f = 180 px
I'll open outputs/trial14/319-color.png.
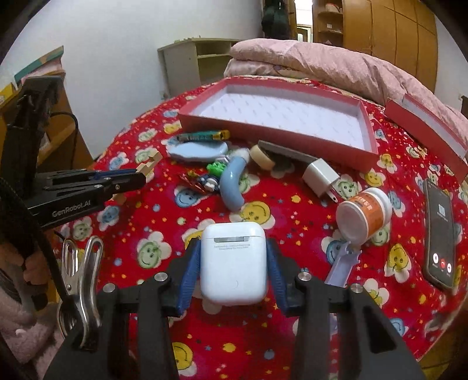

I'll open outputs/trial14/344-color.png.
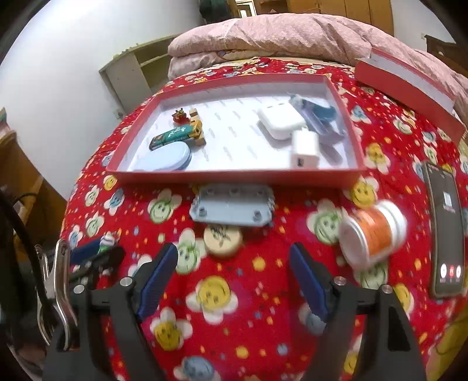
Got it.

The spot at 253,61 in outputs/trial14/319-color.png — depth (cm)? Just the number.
69.9

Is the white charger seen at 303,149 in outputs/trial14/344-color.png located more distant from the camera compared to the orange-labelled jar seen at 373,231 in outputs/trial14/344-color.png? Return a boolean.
true

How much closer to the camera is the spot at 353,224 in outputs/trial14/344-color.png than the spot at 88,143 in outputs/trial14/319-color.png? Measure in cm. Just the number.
85.0

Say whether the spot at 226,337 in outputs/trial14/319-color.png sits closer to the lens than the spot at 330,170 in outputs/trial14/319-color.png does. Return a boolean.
true

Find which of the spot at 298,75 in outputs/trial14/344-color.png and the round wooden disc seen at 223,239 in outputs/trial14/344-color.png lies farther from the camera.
spot at 298,75 in outputs/trial14/344-color.png

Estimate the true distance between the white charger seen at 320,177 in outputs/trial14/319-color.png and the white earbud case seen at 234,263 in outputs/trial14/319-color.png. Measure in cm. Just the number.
11.6

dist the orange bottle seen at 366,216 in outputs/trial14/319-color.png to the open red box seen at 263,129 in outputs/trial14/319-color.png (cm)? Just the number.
14.6

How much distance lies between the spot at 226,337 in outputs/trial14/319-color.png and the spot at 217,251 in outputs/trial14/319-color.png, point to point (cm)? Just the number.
7.1

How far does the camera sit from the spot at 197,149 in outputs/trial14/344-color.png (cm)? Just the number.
20.4

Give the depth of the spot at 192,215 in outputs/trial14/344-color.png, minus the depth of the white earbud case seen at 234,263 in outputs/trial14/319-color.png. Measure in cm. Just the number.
4.2

